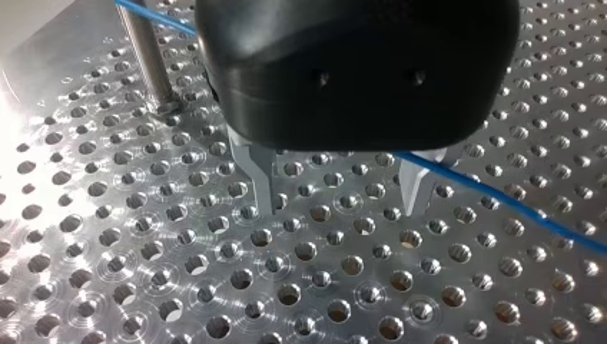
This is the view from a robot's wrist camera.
Q: Measure how far the metal upright post at x=146, y=58 and point x=225, y=284 are from each other. Say it as you would aloud.
A: Four inches.
Q: how far apart point x=12, y=280 and point x=481, y=142
Say it as you would aloud.
A: Nine inches.
Q: Quick sanity check: the metal upright post at x=146, y=58 more than 20 inches out from the camera? Write 1 for yes and 0 for no.
A: 0
Q: what depth is point x=46, y=115 at
Say it as you would aloud.
A: Nine inches.
Q: what is the distance from camera to point x=481, y=142 minus the distance to point x=12, y=280
Say it as you would aloud.
A: Two inches.
Q: How far back from the lens is point x=225, y=284? Say it as you would aloud.
A: Seven inches.
Q: How far does the camera sit from point x=556, y=198? Say it as you would aloud.
A: Eight inches.
